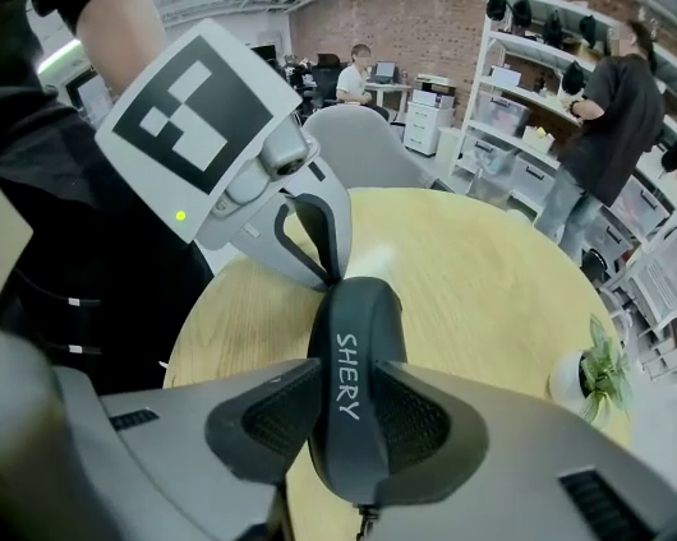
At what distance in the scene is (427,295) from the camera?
0.19 meters

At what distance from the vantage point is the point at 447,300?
18.6cm

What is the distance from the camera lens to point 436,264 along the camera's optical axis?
0.21 m

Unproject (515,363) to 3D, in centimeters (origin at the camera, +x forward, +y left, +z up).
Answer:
(13.8, -17.5, -9.4)

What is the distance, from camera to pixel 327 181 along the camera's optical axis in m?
0.14

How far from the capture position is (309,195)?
5.46 inches

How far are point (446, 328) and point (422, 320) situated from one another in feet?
0.09

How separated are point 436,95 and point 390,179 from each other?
81.10 inches

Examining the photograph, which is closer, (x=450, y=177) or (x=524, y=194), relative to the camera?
(x=524, y=194)

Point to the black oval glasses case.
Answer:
(355,326)

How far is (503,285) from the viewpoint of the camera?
7.46 inches

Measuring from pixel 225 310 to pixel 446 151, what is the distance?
2609mm

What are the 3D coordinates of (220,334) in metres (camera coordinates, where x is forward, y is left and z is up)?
(0.180, 0.123, -0.067)

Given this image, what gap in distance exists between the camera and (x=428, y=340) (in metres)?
0.17

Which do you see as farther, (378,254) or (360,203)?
(360,203)

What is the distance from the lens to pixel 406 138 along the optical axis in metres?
2.12

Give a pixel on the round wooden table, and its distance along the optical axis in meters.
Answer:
[494,286], 0.190 meters

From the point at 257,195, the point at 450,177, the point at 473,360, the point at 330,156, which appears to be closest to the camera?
the point at 257,195

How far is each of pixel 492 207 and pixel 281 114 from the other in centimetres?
36.7
